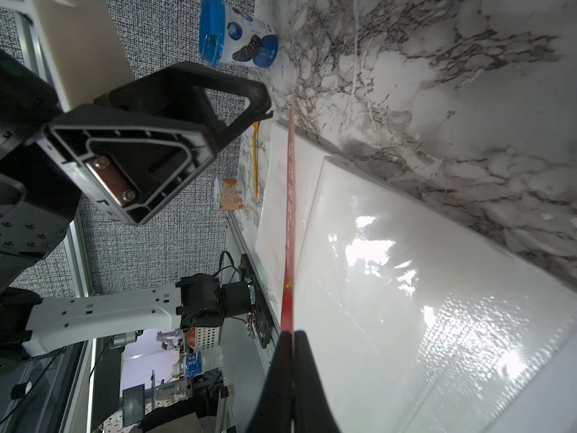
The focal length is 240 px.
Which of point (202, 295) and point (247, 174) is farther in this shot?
point (247, 174)

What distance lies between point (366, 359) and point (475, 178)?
0.540 feet

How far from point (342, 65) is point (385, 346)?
25.6cm

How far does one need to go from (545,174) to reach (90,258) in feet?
2.964

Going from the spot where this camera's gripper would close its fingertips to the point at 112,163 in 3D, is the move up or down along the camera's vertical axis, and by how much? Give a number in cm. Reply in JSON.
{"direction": "up", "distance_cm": 7.3}

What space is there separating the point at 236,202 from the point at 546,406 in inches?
21.38

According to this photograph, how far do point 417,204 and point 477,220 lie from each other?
0.112ft

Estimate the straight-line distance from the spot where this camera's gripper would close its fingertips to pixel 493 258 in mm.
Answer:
114

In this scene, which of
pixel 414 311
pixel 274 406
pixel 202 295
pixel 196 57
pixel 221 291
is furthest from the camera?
pixel 196 57

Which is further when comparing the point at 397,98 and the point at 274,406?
the point at 397,98

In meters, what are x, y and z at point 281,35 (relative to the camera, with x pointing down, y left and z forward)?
(-0.273, 0.010, 0.384)

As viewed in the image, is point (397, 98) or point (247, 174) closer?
point (397, 98)

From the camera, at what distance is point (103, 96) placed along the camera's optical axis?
138mm

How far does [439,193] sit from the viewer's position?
16.4cm

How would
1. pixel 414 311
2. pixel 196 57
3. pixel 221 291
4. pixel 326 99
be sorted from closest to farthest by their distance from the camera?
pixel 414 311, pixel 326 99, pixel 221 291, pixel 196 57

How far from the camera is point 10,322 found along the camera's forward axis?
1.106 ft

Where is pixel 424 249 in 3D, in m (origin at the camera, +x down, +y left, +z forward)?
(0.020, -0.092, 0.160)

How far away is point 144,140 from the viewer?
0.394 ft

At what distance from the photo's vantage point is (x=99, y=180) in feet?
0.404

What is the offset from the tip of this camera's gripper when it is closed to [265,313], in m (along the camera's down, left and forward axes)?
(0.123, 0.046, 0.370)

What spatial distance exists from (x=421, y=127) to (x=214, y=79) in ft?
0.493

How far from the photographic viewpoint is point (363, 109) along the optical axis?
226mm

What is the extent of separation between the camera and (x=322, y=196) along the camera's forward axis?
9.71 inches

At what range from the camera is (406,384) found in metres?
0.181

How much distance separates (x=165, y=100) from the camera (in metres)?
0.162

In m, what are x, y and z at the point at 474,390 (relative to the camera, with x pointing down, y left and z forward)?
(0.096, -0.110, 0.142)

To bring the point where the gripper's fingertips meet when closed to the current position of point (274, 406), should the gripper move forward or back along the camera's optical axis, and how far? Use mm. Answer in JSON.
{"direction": "back", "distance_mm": 34}
